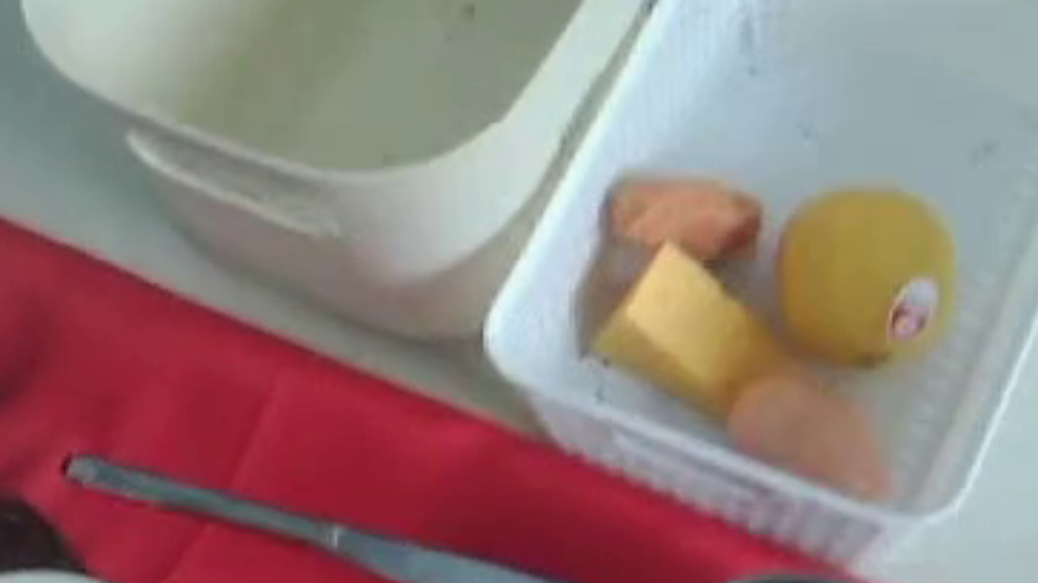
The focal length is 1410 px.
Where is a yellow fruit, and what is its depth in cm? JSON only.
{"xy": [867, 272], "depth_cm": 45.3}
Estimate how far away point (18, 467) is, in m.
0.542
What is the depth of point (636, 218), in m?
0.473
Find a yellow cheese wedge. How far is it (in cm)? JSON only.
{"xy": [676, 332], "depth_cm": 47.6}
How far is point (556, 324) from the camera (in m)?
0.489
